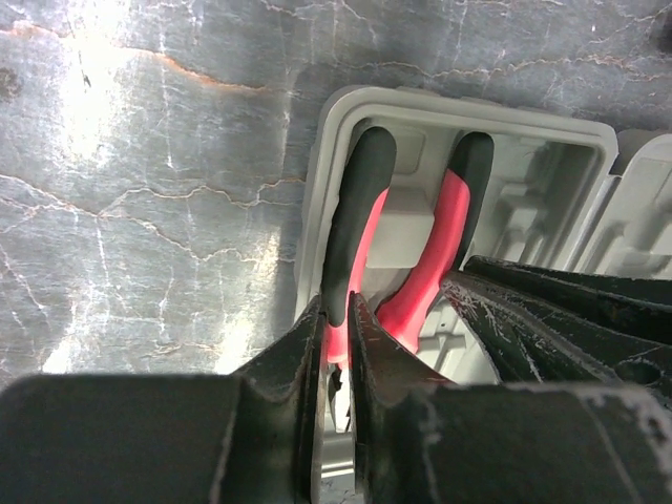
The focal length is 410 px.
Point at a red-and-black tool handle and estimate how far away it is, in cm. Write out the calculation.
Location: (368, 173)
Edges: (329, 238), (369, 248)
Span in the image = √((369 − 329)² + (248 − 238)²) = 41 px
True span ≈ 1.5 cm
Distance from the camera = focal length × true span ÷ span in the image = 410 × 1.5 ÷ 41 = 15.0 cm
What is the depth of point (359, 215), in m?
0.141
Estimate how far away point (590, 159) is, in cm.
17.0
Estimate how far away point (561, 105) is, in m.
0.173
